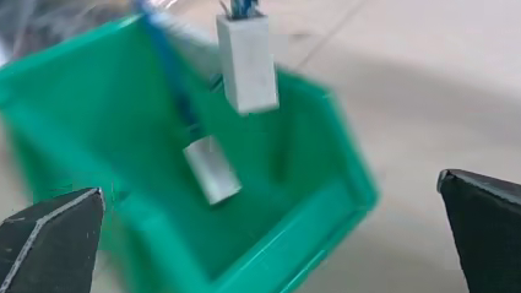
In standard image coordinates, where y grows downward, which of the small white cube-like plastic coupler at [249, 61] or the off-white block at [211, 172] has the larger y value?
The off-white block
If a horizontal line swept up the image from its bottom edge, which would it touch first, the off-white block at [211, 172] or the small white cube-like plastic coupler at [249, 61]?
The off-white block
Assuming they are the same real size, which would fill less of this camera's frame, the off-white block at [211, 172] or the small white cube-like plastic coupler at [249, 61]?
The off-white block
